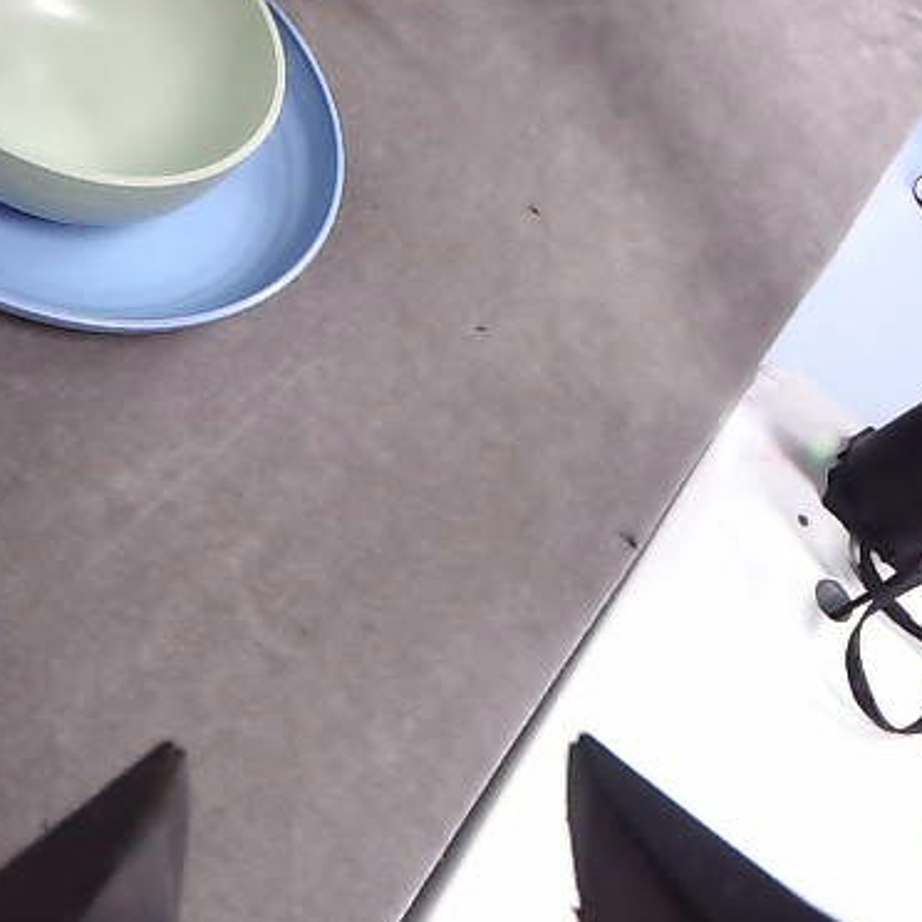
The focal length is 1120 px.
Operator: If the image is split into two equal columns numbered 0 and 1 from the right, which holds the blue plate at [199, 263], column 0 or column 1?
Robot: Column 1.
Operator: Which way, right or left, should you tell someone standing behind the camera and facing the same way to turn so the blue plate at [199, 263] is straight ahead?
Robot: Left.
